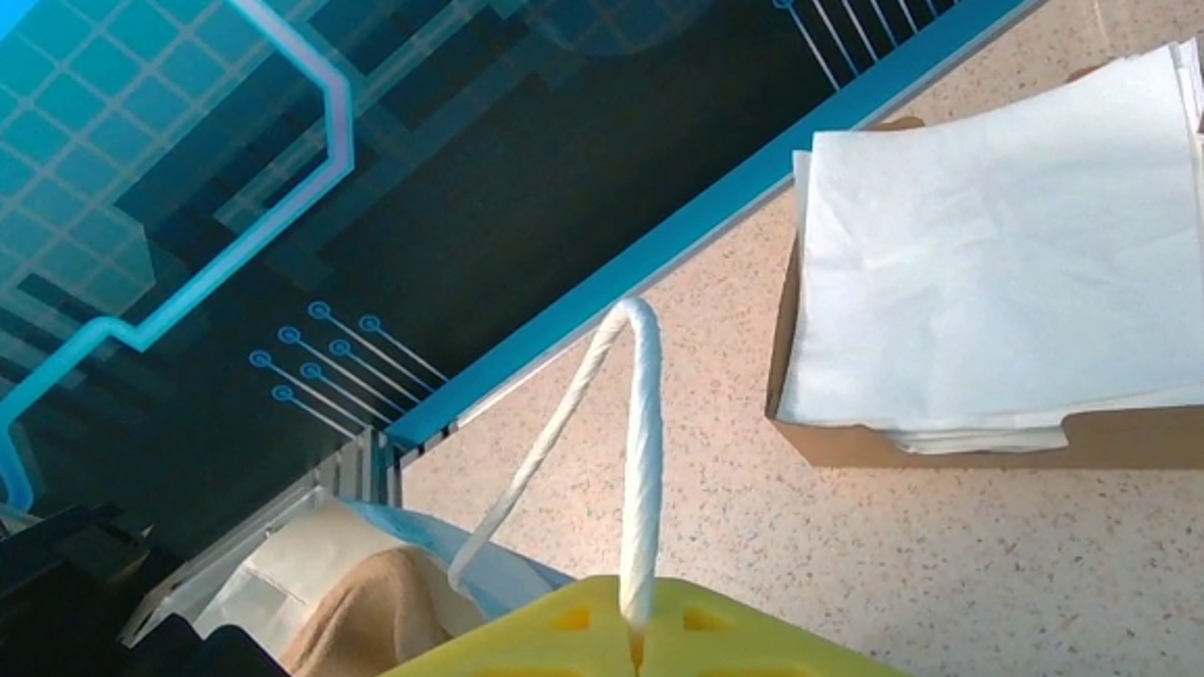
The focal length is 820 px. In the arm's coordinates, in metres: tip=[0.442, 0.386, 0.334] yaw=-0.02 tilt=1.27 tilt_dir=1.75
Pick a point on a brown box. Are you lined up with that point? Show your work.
Brown box: at (1146, 438)
Where the gripper would land if lowered vertically: below the image
Offset right in the image ~ 0.077 m
Offset up in the image ~ 0.158 m
Image right, in the arm's axes = (cos(yaw), sin(yaw)) = (cos(-0.02), sin(-0.02)) = (1.000, -0.020)
Image up, in the arm's axes = (-sin(yaw), cos(yaw)) = (0.020, 1.000)
Move = offset right * image right + offset up * image up = 0.077 * (1.000, -0.020) + 0.158 * (0.020, 1.000) = (0.080, 0.156) m
Goal = tip + move = (0.442, 0.386) + (0.080, 0.156) = (0.522, 0.542) m
Length of the move = sqrt(0.080**2 + 0.156**2) = 0.175 m
Lined up (within 0.02 m)? 0.175 >= 0.02, so no
